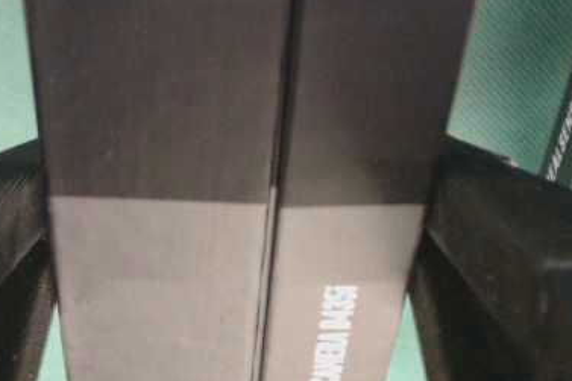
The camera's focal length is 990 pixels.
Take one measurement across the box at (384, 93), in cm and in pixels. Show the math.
Real span ≈ 1.8 cm
Endpoints: (289, 88), (451, 98)
Apparent span = √((451 - 289)² + (98 - 88)²) = 162 px
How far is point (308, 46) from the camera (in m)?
0.107
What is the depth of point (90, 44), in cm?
10.6
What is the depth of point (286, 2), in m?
0.103
